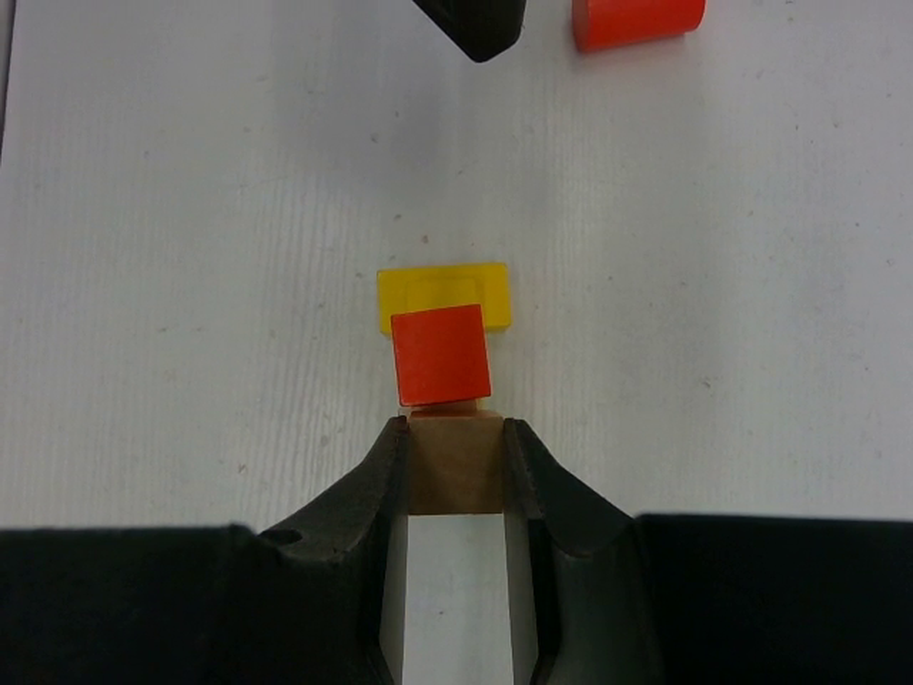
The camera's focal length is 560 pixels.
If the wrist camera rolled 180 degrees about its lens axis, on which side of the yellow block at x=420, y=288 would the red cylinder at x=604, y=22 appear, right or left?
left
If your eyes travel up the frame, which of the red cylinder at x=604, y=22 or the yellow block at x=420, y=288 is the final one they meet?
the red cylinder
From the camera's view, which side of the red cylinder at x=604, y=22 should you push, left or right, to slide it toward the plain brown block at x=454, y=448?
right
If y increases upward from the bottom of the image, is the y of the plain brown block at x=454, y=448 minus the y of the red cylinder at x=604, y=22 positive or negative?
negative
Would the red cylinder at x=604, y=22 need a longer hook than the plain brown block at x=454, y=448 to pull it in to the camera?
yes
